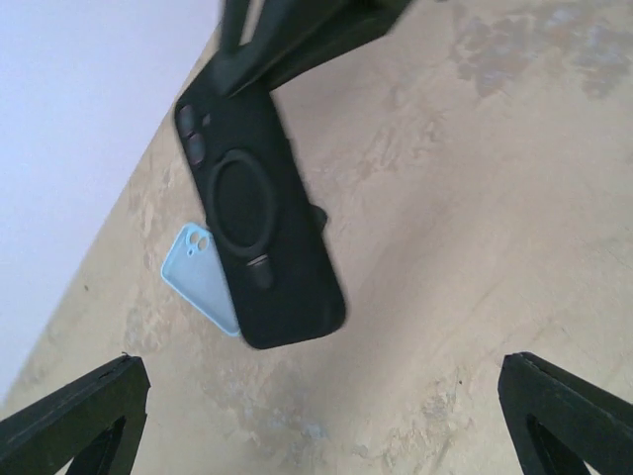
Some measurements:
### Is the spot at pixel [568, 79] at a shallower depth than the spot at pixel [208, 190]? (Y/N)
N

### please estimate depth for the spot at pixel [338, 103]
0.418 m

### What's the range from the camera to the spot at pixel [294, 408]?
0.344 m

